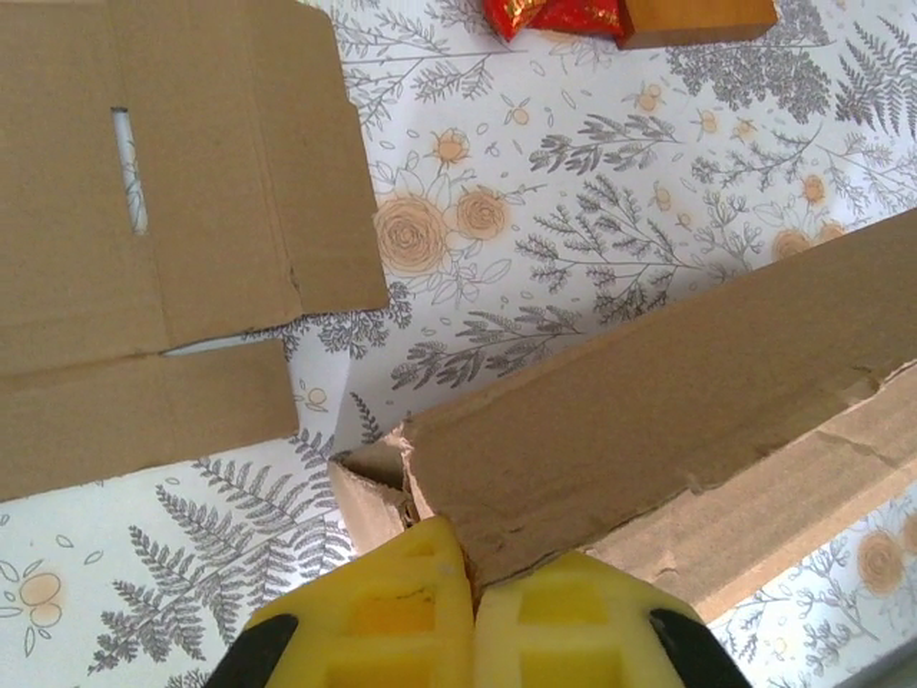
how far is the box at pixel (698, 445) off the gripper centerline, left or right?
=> Taken left-right from the claw, the box at pixel (698, 445) is located 3.8 centimeters right.
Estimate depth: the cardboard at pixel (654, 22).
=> In this image, the depth of the cardboard at pixel (654, 22) is roughly 32.9 centimeters.
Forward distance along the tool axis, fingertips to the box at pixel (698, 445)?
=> The box at pixel (698, 445) lies ahead of the gripper tips, along the gripper axis, by 0.8 centimeters.
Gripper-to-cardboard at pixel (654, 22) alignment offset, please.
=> To line the gripper up with the cardboard at pixel (654, 22), it should move 11.1 centimeters right and 10.1 centimeters up.
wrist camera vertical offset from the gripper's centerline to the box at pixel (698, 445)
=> In the tool frame, the up-or-down offset from the tool line to the box at pixel (698, 445) is 1.6 centimeters up.
